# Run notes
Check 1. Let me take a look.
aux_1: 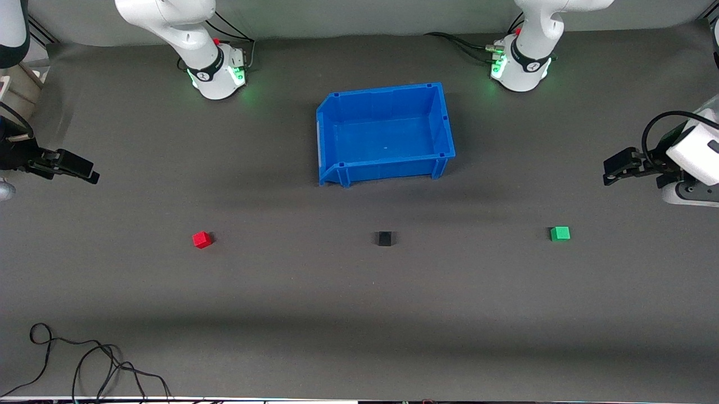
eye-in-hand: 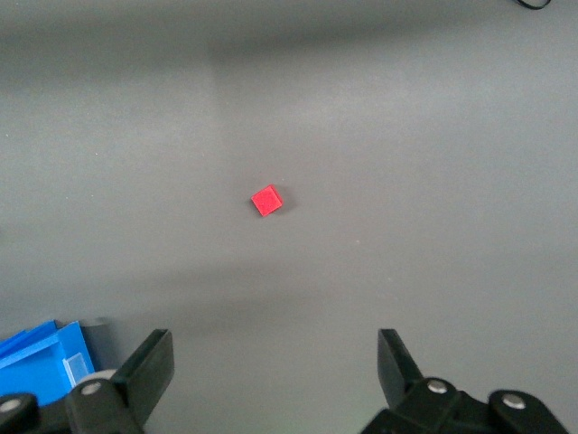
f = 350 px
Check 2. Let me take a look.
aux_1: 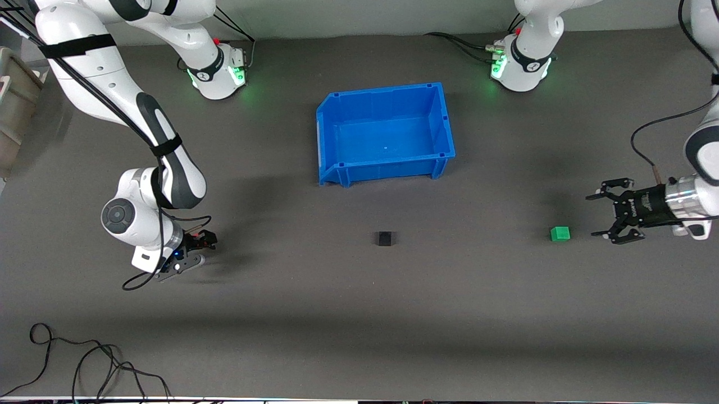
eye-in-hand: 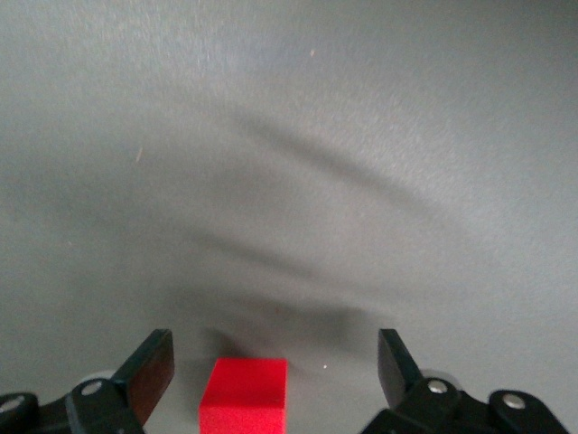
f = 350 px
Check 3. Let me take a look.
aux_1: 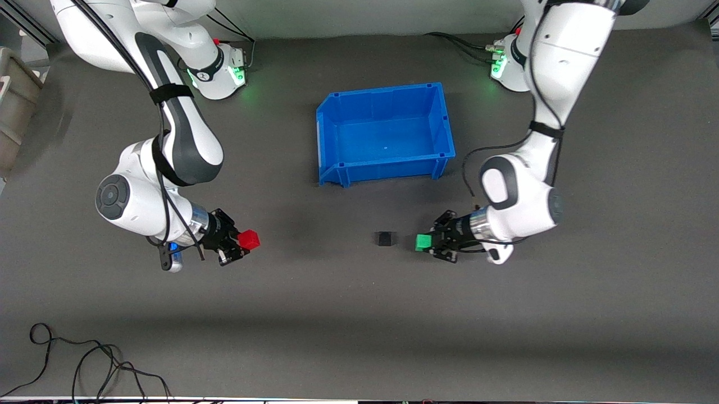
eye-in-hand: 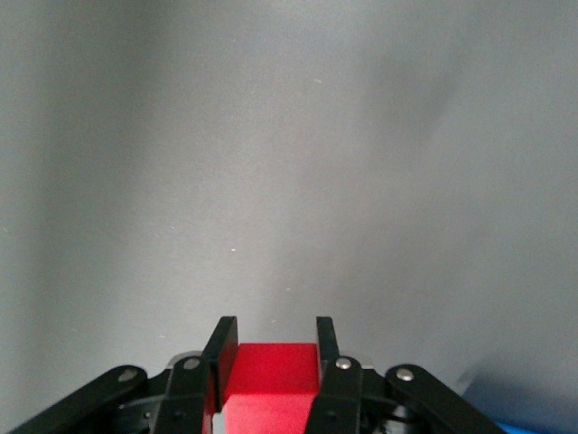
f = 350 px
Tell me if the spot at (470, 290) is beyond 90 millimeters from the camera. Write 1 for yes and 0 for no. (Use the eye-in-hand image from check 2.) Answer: 1
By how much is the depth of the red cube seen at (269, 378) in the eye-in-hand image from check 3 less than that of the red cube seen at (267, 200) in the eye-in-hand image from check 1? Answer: 440 millimeters
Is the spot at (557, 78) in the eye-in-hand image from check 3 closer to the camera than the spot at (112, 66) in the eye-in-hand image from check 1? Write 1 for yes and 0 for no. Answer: 1
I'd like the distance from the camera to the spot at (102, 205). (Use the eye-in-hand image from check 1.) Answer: around 586 millimeters
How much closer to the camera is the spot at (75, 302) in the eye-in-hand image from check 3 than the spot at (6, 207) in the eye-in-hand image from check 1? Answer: 205 millimeters
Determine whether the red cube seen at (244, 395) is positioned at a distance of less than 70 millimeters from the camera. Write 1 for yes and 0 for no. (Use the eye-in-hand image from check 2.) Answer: 0
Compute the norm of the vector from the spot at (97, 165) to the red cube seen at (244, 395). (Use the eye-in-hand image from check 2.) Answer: around 119 millimeters
